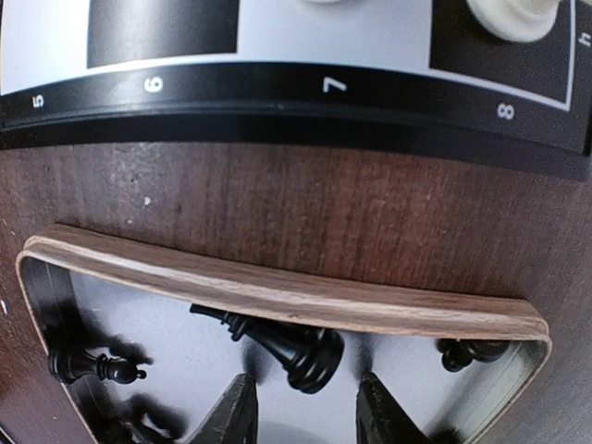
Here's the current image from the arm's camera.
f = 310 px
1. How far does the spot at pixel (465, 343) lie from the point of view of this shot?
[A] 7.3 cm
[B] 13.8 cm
[A] 7.3 cm
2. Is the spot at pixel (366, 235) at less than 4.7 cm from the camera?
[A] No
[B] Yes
[A] No
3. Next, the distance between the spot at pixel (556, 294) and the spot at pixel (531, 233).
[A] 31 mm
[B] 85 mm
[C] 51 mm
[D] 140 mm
[A] 31 mm
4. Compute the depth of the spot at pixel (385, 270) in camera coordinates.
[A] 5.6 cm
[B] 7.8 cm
[B] 7.8 cm
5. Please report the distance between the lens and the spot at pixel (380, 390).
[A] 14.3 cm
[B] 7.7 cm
[B] 7.7 cm
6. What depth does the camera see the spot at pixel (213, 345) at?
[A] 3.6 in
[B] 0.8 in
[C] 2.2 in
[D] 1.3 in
[A] 3.6 in
